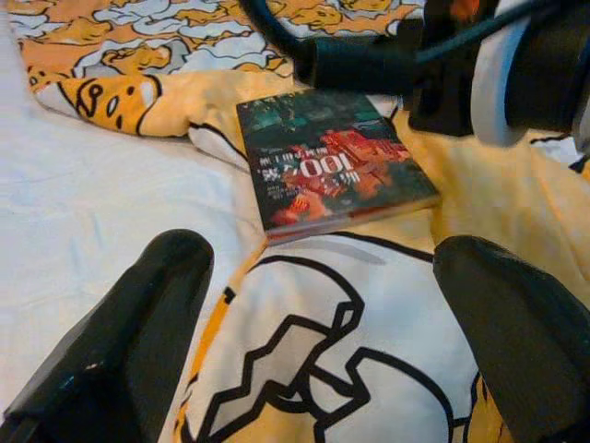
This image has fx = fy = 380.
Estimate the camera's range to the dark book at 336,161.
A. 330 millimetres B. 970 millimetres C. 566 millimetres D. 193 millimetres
A
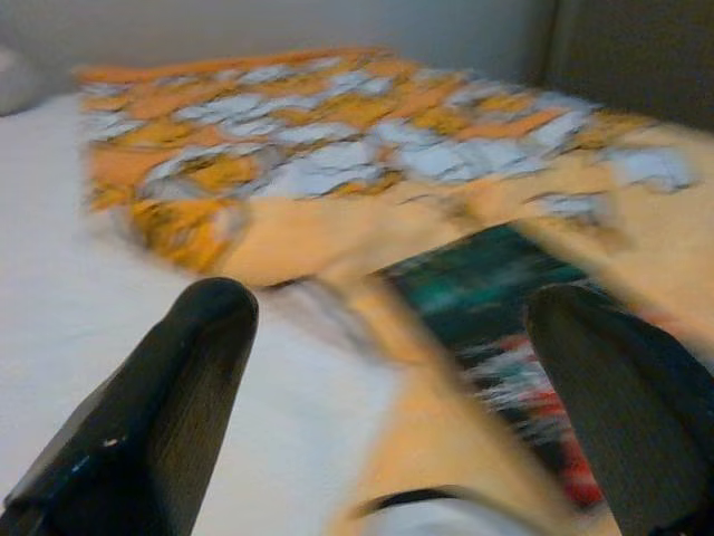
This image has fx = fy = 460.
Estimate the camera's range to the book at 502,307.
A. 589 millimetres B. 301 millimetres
B
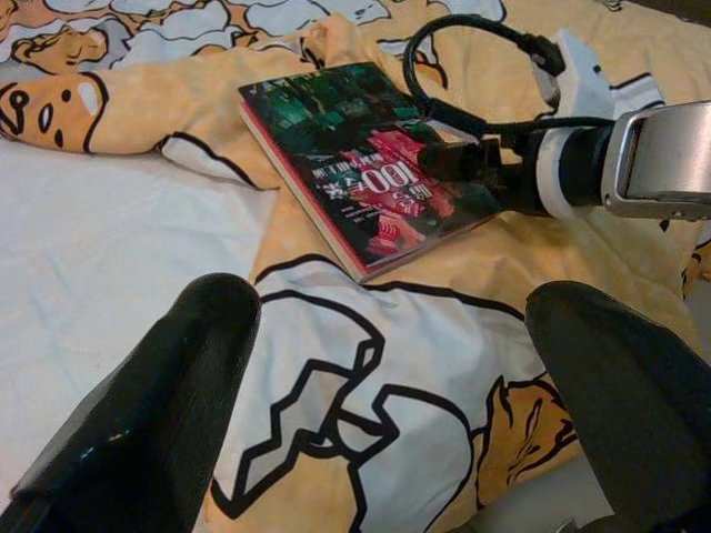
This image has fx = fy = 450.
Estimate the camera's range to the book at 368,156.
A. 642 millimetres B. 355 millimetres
B
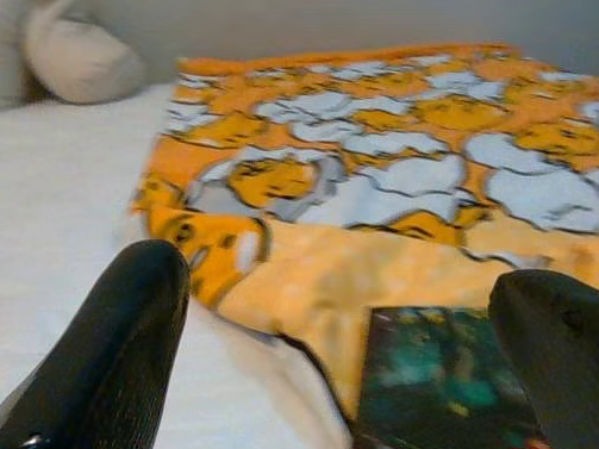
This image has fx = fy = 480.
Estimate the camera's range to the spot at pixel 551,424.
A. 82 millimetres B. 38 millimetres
A
